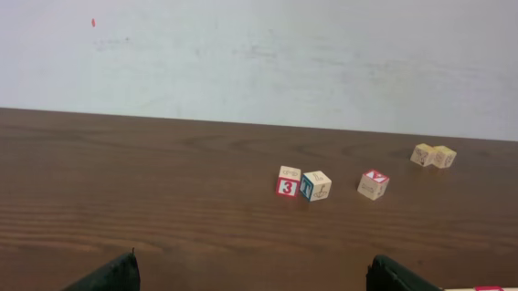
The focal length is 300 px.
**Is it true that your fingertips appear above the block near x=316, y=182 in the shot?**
No.

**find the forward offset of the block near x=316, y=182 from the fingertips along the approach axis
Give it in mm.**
278 millimetres.

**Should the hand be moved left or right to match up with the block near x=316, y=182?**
Right.

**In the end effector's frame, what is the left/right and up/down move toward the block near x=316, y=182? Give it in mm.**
84 millimetres to the right, then 126 millimetres down.

